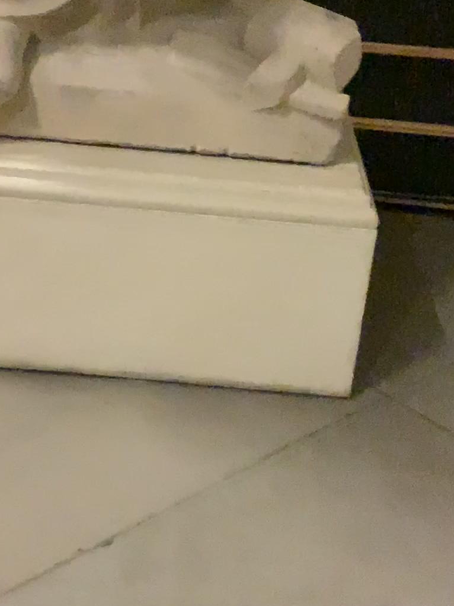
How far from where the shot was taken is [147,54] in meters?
2.03

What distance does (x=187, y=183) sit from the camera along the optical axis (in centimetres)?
197

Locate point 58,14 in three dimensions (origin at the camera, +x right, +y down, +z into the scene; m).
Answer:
(-0.37, -0.63, 2.03)

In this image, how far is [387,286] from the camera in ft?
8.88

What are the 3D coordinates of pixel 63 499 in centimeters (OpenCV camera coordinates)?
(-31, 37, 179)

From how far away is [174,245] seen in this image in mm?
2010

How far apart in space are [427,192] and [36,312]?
171 cm

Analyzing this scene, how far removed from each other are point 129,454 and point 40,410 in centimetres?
24

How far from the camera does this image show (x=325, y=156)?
6.71 feet

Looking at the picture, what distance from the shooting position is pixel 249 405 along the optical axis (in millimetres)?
2102

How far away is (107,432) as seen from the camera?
199cm

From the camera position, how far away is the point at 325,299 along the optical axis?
2.06 meters

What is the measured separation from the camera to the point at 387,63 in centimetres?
318

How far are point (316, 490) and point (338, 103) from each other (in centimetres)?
83

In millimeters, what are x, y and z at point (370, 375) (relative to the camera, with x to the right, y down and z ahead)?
(340, 170, 2262)
